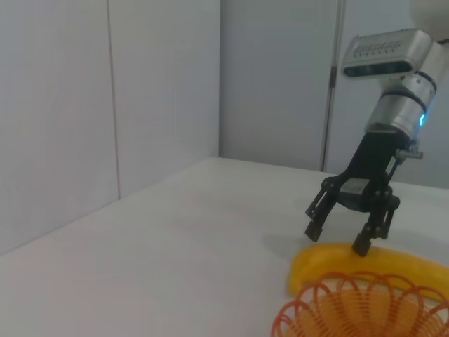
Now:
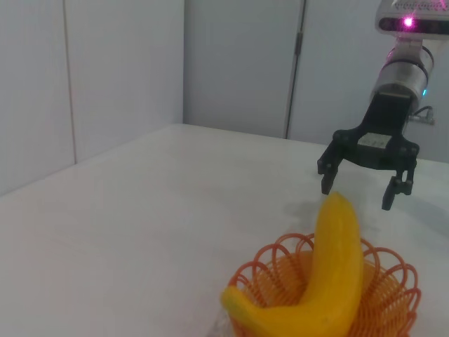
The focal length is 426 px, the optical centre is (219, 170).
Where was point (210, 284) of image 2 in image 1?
[252, 323]
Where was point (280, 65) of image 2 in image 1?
[314, 98]
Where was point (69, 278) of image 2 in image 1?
[117, 314]
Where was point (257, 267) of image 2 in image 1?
[300, 307]
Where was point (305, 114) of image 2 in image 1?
[341, 146]
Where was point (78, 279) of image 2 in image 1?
[125, 316]
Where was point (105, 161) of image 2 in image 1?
[146, 197]
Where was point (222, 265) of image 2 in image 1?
[264, 303]
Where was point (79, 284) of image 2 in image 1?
[126, 321]
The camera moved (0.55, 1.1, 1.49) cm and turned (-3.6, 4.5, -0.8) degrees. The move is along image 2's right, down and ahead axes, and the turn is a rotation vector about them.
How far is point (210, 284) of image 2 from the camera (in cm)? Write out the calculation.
Match in image 1: (252, 323)
Lens distortion: small
Corrected for the turn = (252, 323) rotated by (3.6, -4.5, 0.8) degrees = (216, 293)
Parallax in y = 293 − 284 = 9 px, too small to triangulate
Depth by eye ≈ 38.2 cm
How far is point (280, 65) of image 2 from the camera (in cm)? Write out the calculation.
Match in image 1: (314, 98)
Lens distortion: small
Corrected for the turn = (314, 98) rotated by (3.6, -4.5, 0.8) degrees = (282, 72)
Parallax in y = 72 − 65 = 7 px, too small to triangulate
Depth by eye ≈ 87.5 cm
